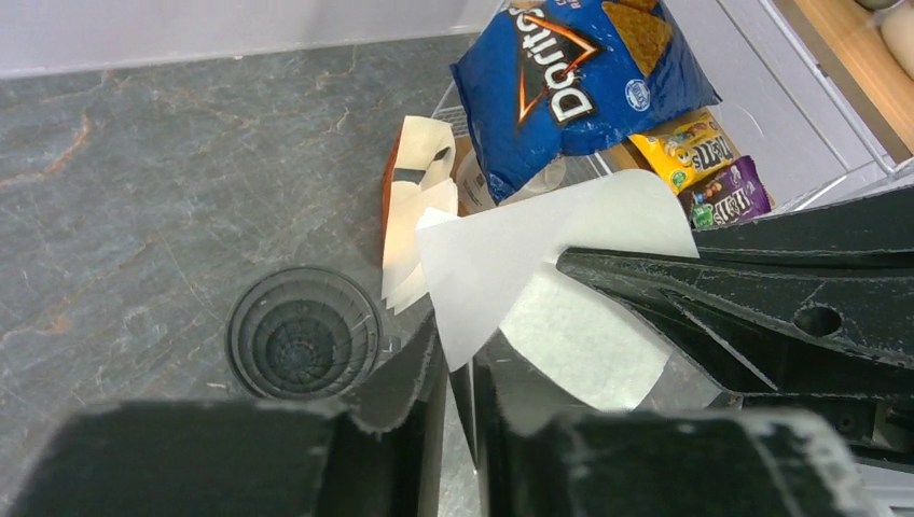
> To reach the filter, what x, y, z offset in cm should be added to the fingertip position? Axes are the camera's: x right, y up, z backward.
-12.9, -4.2, -22.9
